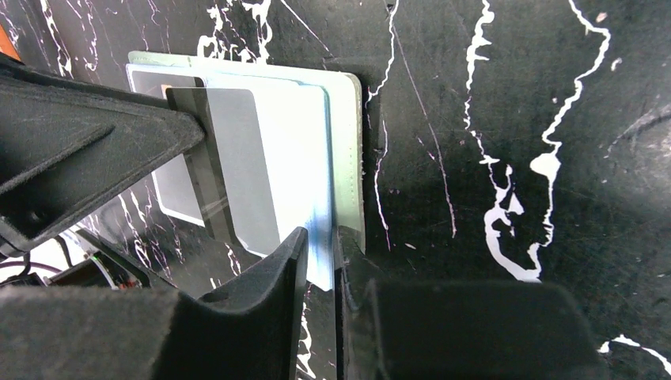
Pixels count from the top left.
<question>how far is the point at [483, 140] from the point at [495, 222] in real life
In centimetres, please. Number only.</question>
<answer>2.7</answer>
<question>which one closer to camera, the point at [370, 270] or the point at [89, 325]?</question>
<answer>point at [89, 325]</answer>
<question>The point at [341, 140] is it farther from camera than the point at [540, 297]?</question>
<answer>Yes</answer>
<question>Give me the range from the camera to the point at [29, 120]. In centimetres, please. Number only.</question>
<answer>12.9</answer>
<question>Give the depth of the point at [483, 140] relative to the camera. In centimetres, please. Number only.</question>
<answer>10.2</answer>
<question>How far is the point at [495, 222] from where the picture was taken (centimetres)? Number only.</question>
<answer>11.0</answer>
<question>Determine the distance from the point at [29, 120] to the point at [540, 297]. In centimetres, please. Number only.</question>
<answer>17.1</answer>
